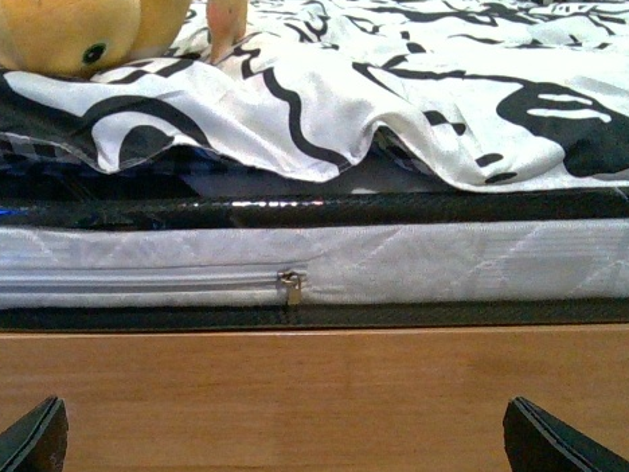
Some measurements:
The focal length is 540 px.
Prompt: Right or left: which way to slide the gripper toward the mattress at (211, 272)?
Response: left

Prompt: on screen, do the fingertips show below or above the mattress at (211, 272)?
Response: below

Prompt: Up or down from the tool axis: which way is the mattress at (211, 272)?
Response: down

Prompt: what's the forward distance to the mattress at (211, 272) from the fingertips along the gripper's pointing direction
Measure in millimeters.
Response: 188

